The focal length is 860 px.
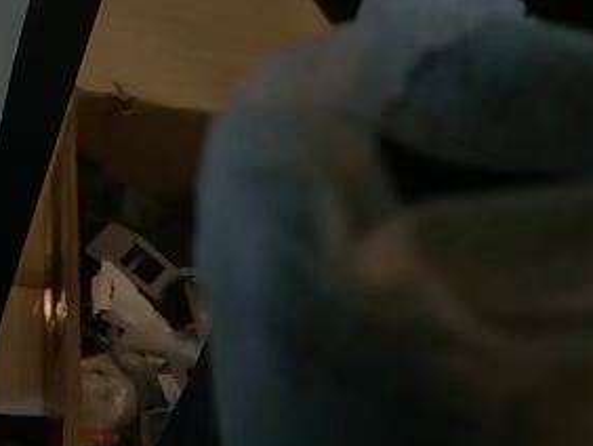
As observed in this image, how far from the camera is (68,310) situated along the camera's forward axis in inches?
26.15

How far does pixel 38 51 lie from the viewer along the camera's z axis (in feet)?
1.31

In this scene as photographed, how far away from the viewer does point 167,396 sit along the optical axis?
28.77 inches

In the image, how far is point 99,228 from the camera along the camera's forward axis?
830mm

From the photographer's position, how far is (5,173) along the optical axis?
18.63 inches

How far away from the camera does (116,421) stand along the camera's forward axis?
0.71 m

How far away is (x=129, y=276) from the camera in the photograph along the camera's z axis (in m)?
0.78
